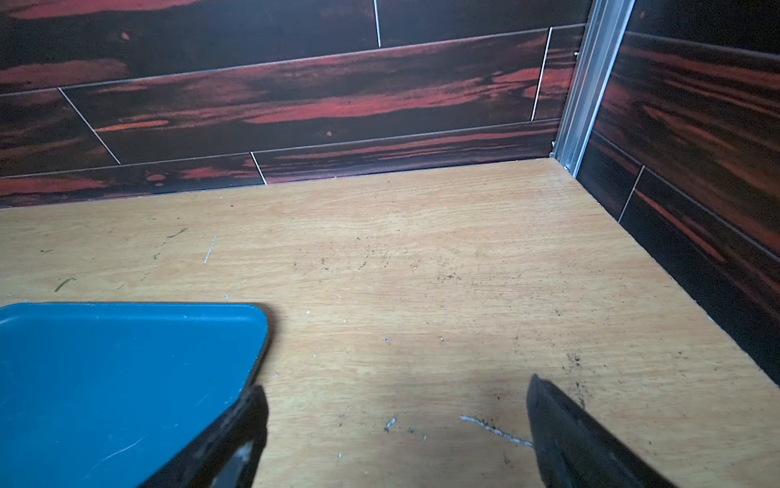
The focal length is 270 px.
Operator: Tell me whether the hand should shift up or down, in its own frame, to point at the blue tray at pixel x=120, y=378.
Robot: down
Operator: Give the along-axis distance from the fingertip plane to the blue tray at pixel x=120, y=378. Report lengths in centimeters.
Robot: 8.3 cm
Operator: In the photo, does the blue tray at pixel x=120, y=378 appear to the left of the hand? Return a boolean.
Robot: true
